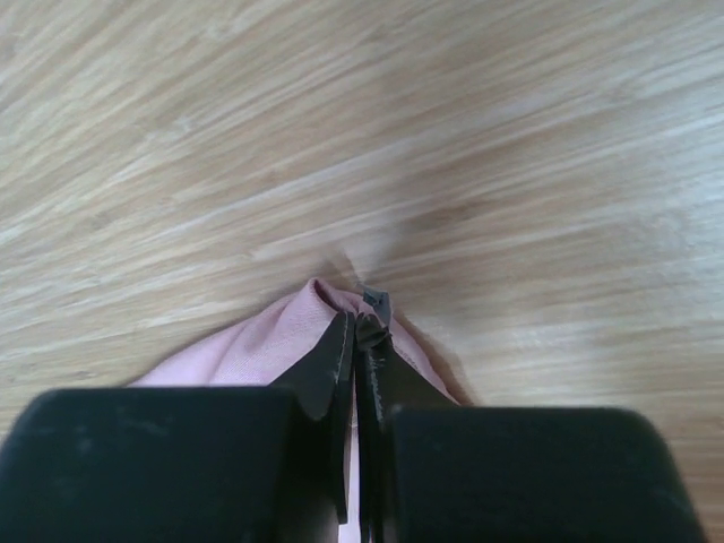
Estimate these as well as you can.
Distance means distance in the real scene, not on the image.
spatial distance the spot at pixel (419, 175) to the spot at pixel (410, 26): 4 centimetres
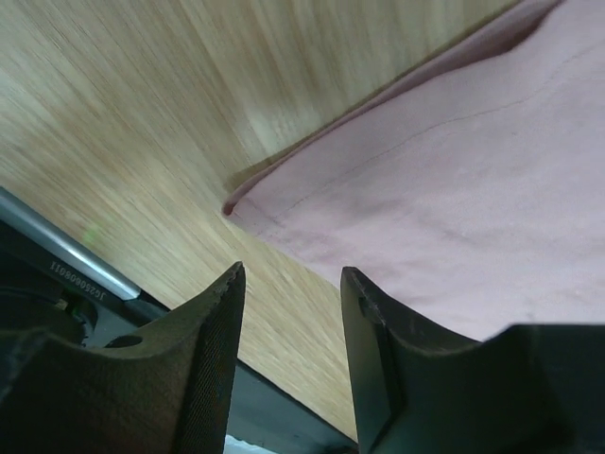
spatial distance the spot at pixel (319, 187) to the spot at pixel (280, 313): 11 centimetres
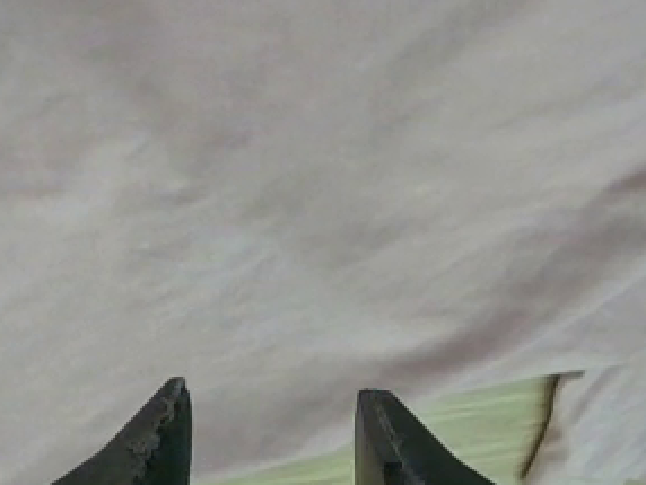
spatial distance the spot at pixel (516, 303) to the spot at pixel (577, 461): 14 centimetres
